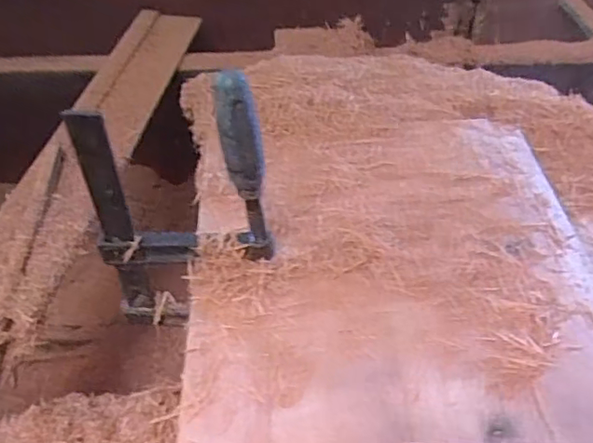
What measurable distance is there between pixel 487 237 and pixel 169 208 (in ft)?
4.557

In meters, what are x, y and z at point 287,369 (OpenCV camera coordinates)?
(-0.007, 0.125, 0.482)

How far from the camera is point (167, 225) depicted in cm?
186.4

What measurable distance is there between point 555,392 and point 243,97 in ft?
1.129

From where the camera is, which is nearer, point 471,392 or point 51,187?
point 471,392

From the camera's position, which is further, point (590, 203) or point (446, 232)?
point (590, 203)

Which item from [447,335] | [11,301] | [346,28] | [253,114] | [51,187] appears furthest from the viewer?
[346,28]

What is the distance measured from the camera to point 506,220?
61.3cm

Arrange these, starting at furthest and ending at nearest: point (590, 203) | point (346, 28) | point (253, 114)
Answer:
point (346, 28)
point (590, 203)
point (253, 114)

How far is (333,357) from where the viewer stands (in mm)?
492

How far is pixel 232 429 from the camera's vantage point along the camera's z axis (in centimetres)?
44.9

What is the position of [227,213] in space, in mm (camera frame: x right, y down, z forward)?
(-76, -9, 621)

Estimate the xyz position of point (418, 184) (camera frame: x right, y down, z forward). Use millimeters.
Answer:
(140, -42, 654)

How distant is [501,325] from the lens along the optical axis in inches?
20.19

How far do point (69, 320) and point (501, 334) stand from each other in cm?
120.0

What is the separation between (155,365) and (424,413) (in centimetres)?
86.9

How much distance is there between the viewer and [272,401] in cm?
46.3

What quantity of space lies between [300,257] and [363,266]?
63 mm

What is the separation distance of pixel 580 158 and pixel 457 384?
39.4 cm

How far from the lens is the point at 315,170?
0.665m

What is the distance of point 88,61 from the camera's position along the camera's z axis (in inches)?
50.74

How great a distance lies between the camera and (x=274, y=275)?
21.54 inches

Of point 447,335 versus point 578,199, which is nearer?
point 447,335
